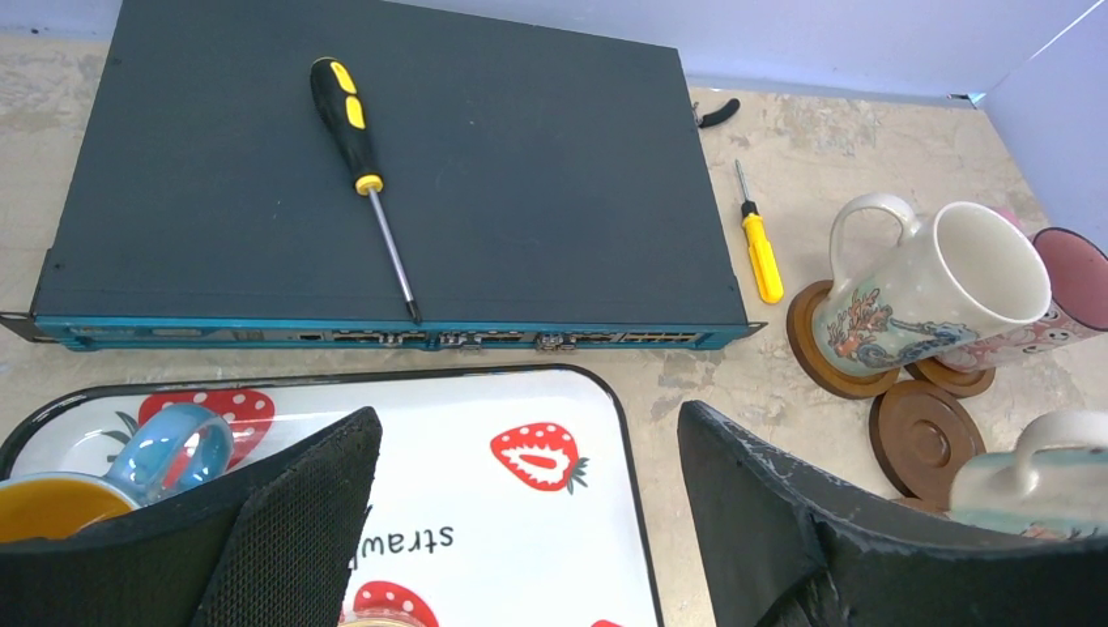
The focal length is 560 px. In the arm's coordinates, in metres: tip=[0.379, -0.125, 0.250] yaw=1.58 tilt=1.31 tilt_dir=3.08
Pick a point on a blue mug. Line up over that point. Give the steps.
Blue mug: at (51, 502)
Spot straight below the gripper: (450, 523)
Gap right in the picture ≈ -0.168 m
Gap up in the picture ≈ -0.007 m, after correcting for the viewing angle (in raw pixels, the point is above the landing spot)
Picture right, in the arm's axes = (cos(yaw), sin(yaw)) = (cos(1.58), sin(1.58)) = (-0.009, 1.000)
Picture up, in the arm's axes = (-sin(yaw), cos(yaw)) = (-1.000, -0.009)
Move = gap right × picture right + gap up × picture up = -0.168 × (-0.009, 1.000) + (-0.007) × (-1.000, -0.009) = (0.009, -0.168) m
Goal = tip + move = (0.379, -0.125) + (0.009, -0.168) = (0.388, -0.293) m
Length of the move = √(0.009² + (-0.168)²) = 0.168 m
Lined up before the move (within 0.02 m)? 0.168 ≥ 0.02, so no
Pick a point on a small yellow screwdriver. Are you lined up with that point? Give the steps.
Small yellow screwdriver: at (771, 290)
Spot straight below the gripper: (450, 523)
Gap right in the picture ≈ 0.254 m
Gap up in the picture ≈ 0.195 m
Picture right, in the arm's axes = (cos(yaw), sin(yaw)) = (cos(1.58), sin(1.58)) = (-0.009, 1.000)
Picture up, in the arm's axes = (-sin(yaw), cos(yaw)) = (-1.000, -0.009)
Move = gap right × picture right + gap up × picture up = 0.254 × (-0.009, 1.000) + 0.195 × (-1.000, -0.009) = (-0.197, 0.252) m
Goal = tip + move = (0.379, -0.125) + (-0.197, 0.252) = (0.182, 0.127) m
Length of the move = √((-0.197)² + 0.252²) = 0.320 m
Lined up (within 0.02 m)? 0.320 ≥ 0.02, so no
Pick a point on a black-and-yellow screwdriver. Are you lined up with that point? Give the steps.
Black-and-yellow screwdriver: at (336, 98)
Spot straight below the gripper: (450, 523)
Gap right in the picture ≈ -0.105 m
Gap up in the picture ≈ 0.257 m
Picture right, in the arm's axes = (cos(yaw), sin(yaw)) = (cos(1.58), sin(1.58)) = (-0.009, 1.000)
Picture up, in the arm's axes = (-sin(yaw), cos(yaw)) = (-1.000, -0.009)
Move = gap right × picture right + gap up × picture up = -0.105 × (-0.009, 1.000) + 0.257 × (-1.000, -0.009) = (-0.256, -0.107) m
Goal = tip + move = (0.379, -0.125) + (-0.256, -0.107) = (0.123, -0.232) m
Length of the move = √((-0.256)² + (-0.107)²) = 0.277 m
Lined up (within 0.02 m)? 0.277 ≥ 0.02, so no
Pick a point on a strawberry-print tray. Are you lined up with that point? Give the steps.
Strawberry-print tray: at (502, 542)
Spot straight below the gripper: (450, 523)
Gap right in the picture ≈ 0.033 m
Gap up in the picture ≈ -0.010 m
Picture right, in the arm's axes = (cos(yaw), sin(yaw)) = (cos(1.58), sin(1.58)) = (-0.009, 1.000)
Picture up, in the arm's axes = (-sin(yaw), cos(yaw)) = (-1.000, -0.009)
Move = gap right × picture right + gap up × picture up = 0.033 × (-0.009, 1.000) + (-0.010) × (-1.000, -0.009) = (0.010, 0.033) m
Goal = tip + move = (0.379, -0.125) + (0.010, 0.033) = (0.389, -0.092) m
Length of the move = √(0.010² + 0.033²) = 0.034 m
Lined up (within 0.02 m)? 0.034 ≥ 0.02, so no
